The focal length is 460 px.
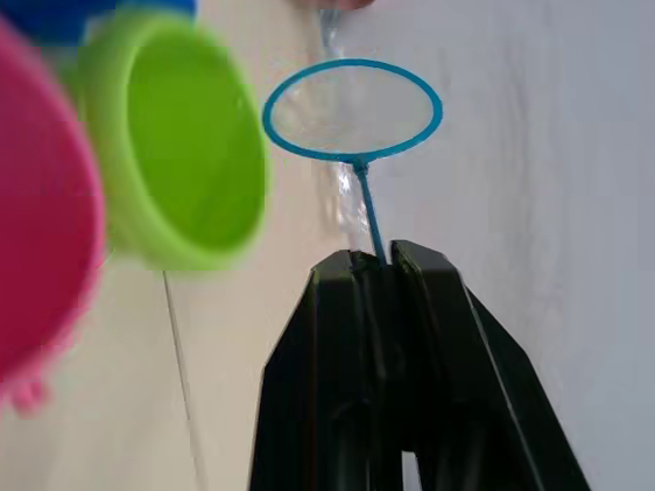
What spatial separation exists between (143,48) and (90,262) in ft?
0.31

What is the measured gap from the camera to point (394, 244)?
88 mm

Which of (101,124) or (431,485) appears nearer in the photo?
(431,485)

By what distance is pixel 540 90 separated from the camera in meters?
0.61

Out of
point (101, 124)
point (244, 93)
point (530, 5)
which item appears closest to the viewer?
point (101, 124)

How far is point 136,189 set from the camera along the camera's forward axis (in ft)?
0.56

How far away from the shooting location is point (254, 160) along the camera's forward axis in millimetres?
239

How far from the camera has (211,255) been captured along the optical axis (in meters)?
0.20

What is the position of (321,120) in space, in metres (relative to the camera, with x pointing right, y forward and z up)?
(-0.002, 0.189, 0.051)

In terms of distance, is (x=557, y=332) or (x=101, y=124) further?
(x=557, y=332)

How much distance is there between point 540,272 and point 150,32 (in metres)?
0.59

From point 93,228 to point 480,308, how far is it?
4.93 inches

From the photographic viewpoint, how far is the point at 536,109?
61.8 centimetres

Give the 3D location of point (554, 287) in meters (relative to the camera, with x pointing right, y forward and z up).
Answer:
(0.315, 0.624, -0.058)

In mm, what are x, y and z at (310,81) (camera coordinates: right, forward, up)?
(-7, 204, 73)

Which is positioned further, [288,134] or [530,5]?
[530,5]

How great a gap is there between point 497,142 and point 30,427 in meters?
0.61

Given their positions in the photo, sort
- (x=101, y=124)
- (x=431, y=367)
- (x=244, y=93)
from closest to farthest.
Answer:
(x=431, y=367) < (x=101, y=124) < (x=244, y=93)

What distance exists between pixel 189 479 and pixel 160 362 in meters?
0.08

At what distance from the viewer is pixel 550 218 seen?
62.0cm

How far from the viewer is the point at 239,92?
23.3cm

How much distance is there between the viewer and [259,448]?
59 mm

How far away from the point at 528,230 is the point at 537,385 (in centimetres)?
62.6
